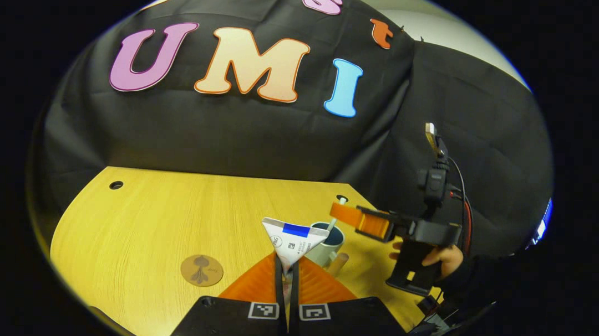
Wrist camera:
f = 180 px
Give the depth of pixel column 206, row 267 relative to the camera. Measure in cm. Answer in a sentence.

Seen from the camera, pixel column 206, row 267 lies at a depth of 24.4 cm.

Pixel column 233, row 130 — depth? Measure in cm. Answer in a sentence.

In camera coordinates, pixel column 233, row 130 has a depth of 55.3 cm.

Pixel column 370, row 79 closer than 100 cm to the lens?

Yes.

